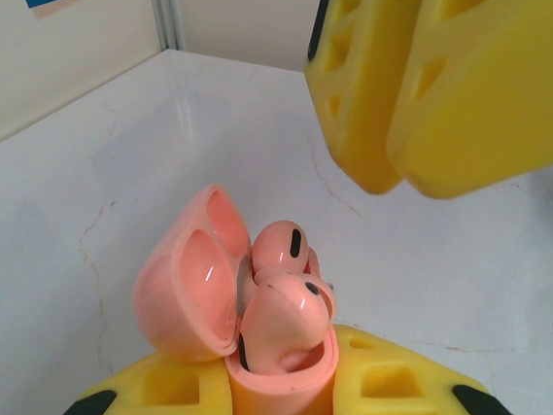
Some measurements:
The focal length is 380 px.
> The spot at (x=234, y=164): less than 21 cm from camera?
No
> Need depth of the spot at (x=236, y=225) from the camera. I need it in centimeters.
About 9.3 cm
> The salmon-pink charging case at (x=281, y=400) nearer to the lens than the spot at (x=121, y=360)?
Yes
